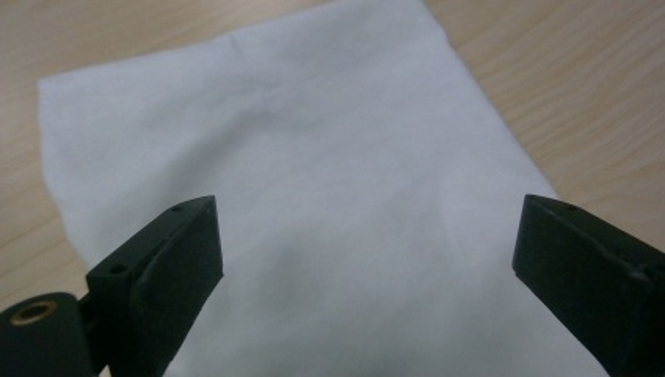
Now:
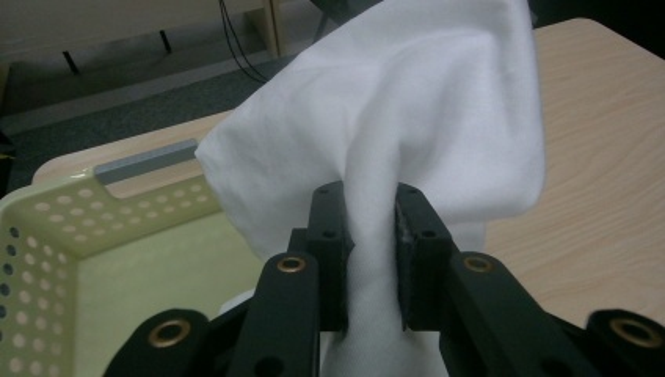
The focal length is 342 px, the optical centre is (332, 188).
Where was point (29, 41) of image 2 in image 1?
out of view
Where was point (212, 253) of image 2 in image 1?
out of view
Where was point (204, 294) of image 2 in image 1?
out of view
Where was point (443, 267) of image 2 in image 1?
on the gripper
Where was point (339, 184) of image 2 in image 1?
moved
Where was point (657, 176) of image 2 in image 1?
[630, 23]
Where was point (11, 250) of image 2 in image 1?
out of view
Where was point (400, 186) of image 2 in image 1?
moved
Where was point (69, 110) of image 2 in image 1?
out of view
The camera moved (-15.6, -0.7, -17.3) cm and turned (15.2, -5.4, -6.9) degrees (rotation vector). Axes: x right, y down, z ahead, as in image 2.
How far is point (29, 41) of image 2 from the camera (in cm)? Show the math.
In image 1: out of view, so can't triangulate
Estimated depth ≈ 118.9 cm
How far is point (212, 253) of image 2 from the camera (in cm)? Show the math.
In image 1: out of view, so can't triangulate
Estimated depth ≈ 30.6 cm
